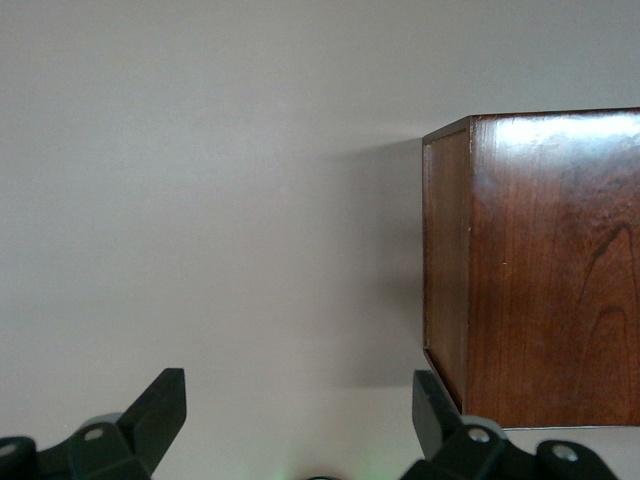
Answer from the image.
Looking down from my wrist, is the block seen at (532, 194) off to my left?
No.
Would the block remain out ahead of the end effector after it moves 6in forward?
Yes.
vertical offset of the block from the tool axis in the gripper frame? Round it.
Up by 4in.
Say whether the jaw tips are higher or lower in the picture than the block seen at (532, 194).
Lower.
